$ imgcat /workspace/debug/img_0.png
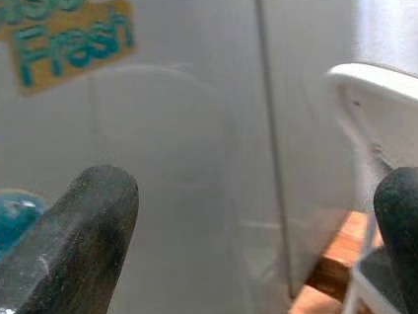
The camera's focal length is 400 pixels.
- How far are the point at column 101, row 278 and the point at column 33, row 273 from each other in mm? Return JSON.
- {"answer_mm": 20}
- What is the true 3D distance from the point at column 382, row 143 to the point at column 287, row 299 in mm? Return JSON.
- {"answer_mm": 452}
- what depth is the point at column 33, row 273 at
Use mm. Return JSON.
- {"answer_mm": 61}
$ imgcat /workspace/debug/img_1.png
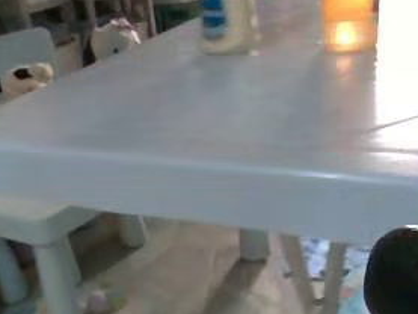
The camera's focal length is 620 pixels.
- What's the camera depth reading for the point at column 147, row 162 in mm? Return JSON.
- {"answer_mm": 386}
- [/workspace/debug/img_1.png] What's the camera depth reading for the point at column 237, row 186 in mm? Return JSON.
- {"answer_mm": 359}
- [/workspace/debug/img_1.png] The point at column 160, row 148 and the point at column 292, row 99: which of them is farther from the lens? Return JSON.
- {"answer": "point at column 292, row 99"}
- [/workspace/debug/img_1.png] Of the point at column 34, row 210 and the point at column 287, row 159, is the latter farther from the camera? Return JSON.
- {"answer": false}
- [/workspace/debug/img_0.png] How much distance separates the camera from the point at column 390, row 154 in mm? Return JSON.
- {"answer_mm": 458}
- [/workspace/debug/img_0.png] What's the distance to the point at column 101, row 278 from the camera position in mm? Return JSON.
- {"answer_mm": 79}
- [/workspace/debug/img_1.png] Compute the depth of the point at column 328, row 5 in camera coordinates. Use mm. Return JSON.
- {"answer_mm": 579}
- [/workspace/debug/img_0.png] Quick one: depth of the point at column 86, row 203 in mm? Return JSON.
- {"answer_mm": 81}
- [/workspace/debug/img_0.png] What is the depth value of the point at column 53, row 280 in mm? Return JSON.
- {"answer_mm": 62}
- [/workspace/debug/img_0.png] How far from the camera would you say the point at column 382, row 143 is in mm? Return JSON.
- {"answer_mm": 458}
